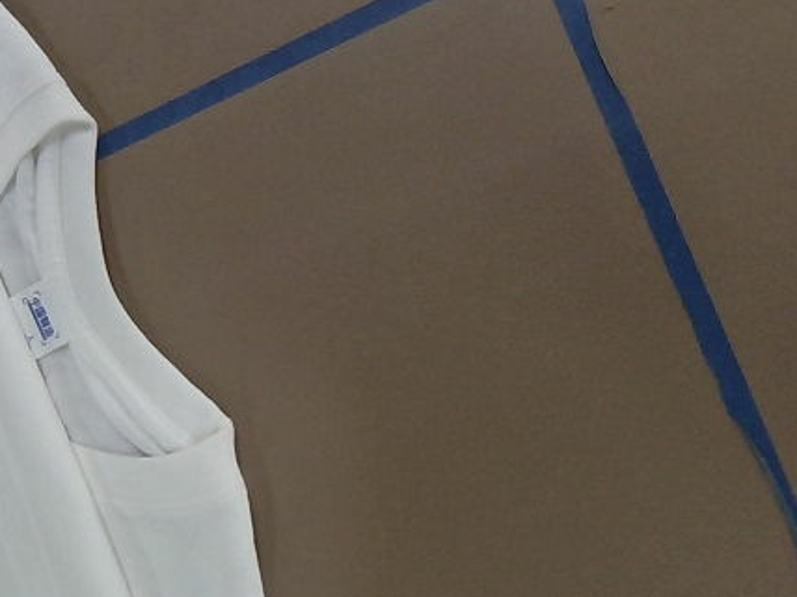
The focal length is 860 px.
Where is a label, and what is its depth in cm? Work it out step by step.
Pixel: (38, 320)
Edge pixels: (26, 288), (51, 350)
Apparent size = sqrt((51 - 26)^2 + (350 - 288)^2) = 67 px
Real size ≈ 2.9 cm
Distance = focal length * real size / apparent size = 860 * 2.9 / 67 = 37.2 cm
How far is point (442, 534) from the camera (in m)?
0.332
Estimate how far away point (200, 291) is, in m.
0.360
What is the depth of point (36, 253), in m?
0.375
